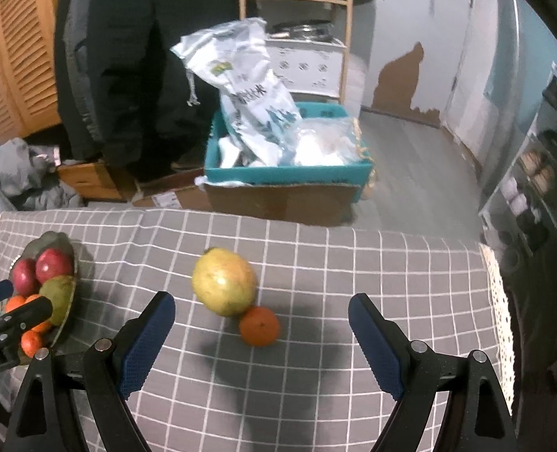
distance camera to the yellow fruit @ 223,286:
23.6 centimetres
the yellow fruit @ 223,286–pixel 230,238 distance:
10.1 centimetres
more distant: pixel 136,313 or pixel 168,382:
Pixel 136,313
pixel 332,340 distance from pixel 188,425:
19.9 centimetres
